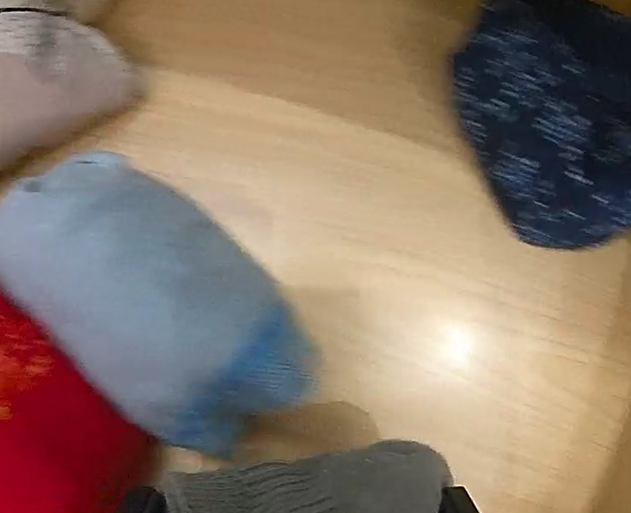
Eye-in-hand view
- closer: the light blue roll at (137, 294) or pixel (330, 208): the light blue roll at (137, 294)
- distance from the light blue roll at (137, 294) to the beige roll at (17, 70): 0.086 m
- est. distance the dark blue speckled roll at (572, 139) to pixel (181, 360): 0.122 m
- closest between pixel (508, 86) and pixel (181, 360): pixel (181, 360)
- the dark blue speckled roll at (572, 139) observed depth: 0.138 m
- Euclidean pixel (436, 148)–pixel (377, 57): 0.038 m
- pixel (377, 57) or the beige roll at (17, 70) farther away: pixel (377, 57)
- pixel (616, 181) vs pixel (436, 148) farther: pixel (436, 148)
